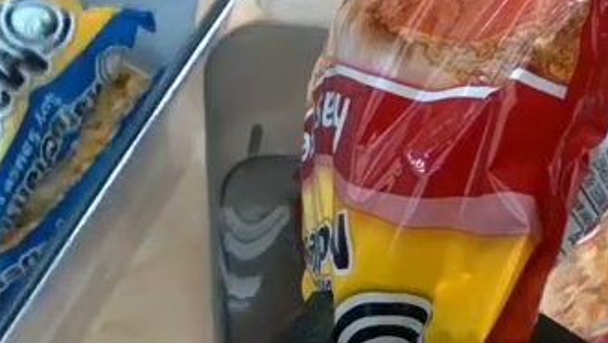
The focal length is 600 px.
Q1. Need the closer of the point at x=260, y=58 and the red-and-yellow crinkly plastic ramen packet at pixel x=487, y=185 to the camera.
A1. The red-and-yellow crinkly plastic ramen packet at pixel x=487, y=185, by the look of it.

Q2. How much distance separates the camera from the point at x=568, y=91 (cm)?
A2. Maybe 7.3 cm.

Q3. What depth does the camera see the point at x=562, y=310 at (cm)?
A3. It's about 19.8 cm away.

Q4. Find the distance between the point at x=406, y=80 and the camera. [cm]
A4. 9.3 cm, roughly.

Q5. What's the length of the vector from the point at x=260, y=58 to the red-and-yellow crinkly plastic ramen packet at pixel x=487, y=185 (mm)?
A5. My estimate is 241 mm.

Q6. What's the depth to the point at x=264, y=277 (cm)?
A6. The point at x=264, y=277 sits about 25.6 cm away.

